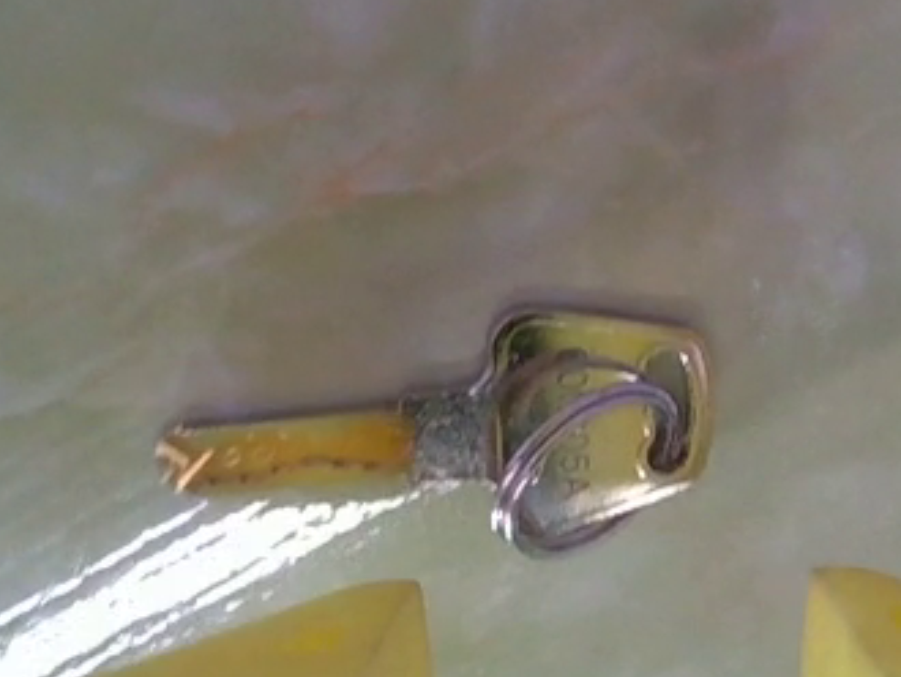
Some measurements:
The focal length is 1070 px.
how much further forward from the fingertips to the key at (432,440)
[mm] Approx. 17 millimeters.
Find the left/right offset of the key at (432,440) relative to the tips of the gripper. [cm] About 1.8 centimeters to the left, I think.
